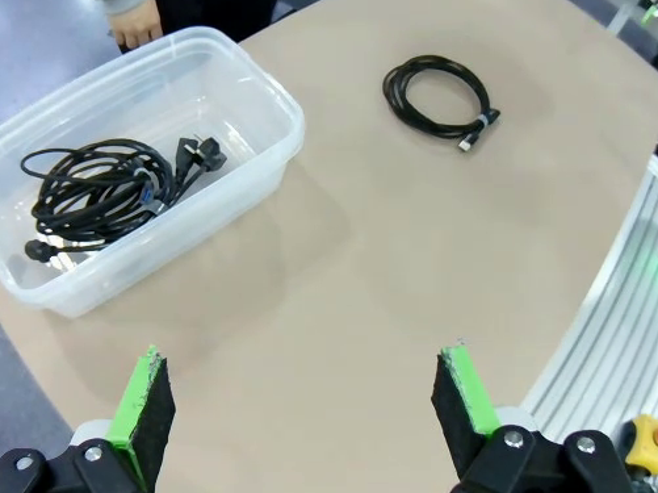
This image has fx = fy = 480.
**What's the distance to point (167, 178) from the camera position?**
Approximately 49.7 cm

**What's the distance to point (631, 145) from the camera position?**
Approximately 70.3 cm

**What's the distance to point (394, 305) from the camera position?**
Approximately 51.1 cm

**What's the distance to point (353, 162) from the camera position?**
Approximately 58.7 cm

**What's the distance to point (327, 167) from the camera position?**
Approximately 57.8 cm

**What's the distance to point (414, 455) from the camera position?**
Approximately 44.3 cm

